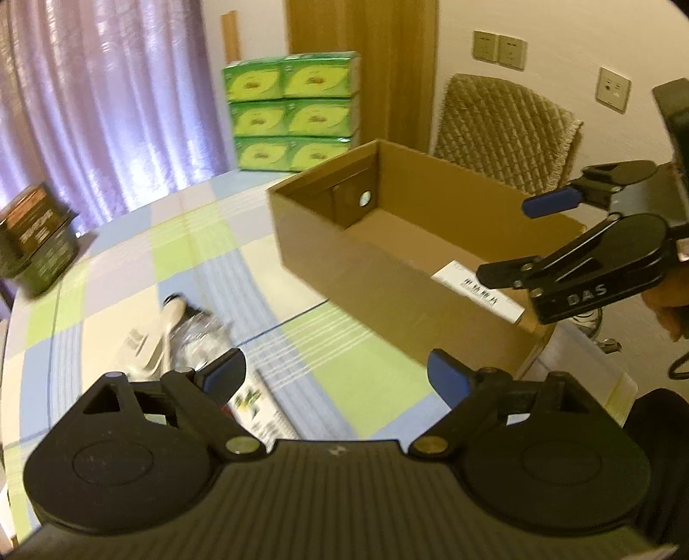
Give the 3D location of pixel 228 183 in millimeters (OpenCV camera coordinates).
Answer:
(-239, -199, 651)

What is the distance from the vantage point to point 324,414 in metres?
0.303

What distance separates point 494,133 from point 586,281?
2.606 feet

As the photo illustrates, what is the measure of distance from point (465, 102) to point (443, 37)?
0.805 ft

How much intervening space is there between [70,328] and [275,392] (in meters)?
0.365

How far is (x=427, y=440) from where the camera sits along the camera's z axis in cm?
6.2

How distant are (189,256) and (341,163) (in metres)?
0.282

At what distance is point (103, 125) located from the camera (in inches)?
40.27

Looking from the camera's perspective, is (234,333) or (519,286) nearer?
(519,286)

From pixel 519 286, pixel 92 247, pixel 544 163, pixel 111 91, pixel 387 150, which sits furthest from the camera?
pixel 111 91

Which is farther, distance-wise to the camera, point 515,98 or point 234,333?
point 515,98

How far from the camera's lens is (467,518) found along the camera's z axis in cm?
3.9

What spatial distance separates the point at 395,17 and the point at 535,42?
383 mm

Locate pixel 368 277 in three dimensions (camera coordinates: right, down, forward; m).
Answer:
(0.029, 0.002, 0.315)

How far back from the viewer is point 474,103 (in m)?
0.745

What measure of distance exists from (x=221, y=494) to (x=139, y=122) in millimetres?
1553

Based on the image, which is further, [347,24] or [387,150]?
[347,24]

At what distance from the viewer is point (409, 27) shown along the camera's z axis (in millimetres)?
704

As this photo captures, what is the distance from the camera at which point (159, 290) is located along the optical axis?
43.2 cm

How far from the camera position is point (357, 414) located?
0.991ft

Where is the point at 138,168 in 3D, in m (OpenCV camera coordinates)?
(-0.937, -0.503, 1.243)

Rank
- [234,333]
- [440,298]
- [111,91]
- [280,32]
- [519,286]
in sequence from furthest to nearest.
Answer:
[111,91], [280,32], [234,333], [440,298], [519,286]

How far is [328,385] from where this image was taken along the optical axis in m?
0.328
